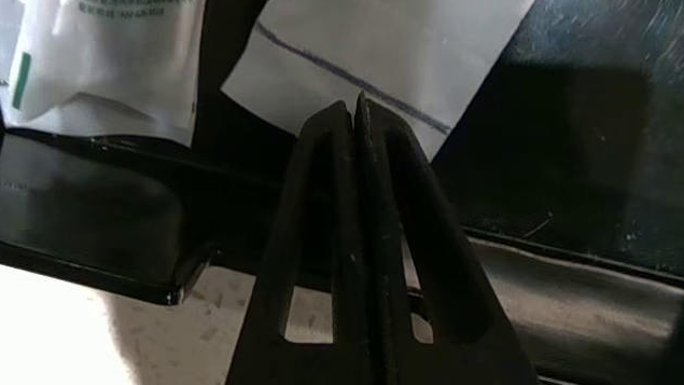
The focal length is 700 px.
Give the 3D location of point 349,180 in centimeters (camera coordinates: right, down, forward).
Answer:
(0.1, -0.2, 11.1)

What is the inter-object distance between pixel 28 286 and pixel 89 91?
0.260 feet

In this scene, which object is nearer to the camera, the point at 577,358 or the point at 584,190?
the point at 577,358

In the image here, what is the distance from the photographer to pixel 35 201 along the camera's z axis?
0.409 ft

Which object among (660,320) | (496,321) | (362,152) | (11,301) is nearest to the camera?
(496,321)

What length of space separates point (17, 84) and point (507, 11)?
0.289 ft

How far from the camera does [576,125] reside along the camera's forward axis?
0.141 metres

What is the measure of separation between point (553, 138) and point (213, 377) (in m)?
0.109

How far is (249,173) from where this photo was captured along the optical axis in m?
0.147

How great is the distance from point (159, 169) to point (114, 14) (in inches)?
1.47

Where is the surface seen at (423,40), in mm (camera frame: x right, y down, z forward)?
(15, -27, 126)

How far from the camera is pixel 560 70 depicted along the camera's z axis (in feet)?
0.444

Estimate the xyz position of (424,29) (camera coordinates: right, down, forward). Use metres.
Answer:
(0.015, -0.029, 0.125)

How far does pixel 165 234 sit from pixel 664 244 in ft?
0.341

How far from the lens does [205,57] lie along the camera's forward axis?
0.449 ft

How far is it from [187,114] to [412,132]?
0.149 ft

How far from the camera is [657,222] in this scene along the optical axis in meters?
0.150

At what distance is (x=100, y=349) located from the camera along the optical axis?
0.615ft

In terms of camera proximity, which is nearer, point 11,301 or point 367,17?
point 367,17

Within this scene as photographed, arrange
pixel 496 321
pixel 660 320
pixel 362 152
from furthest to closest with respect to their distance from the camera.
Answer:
pixel 660 320 → pixel 362 152 → pixel 496 321

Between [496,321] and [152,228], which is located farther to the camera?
[152,228]

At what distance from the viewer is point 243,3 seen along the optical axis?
5.19 inches

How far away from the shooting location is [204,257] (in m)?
0.122
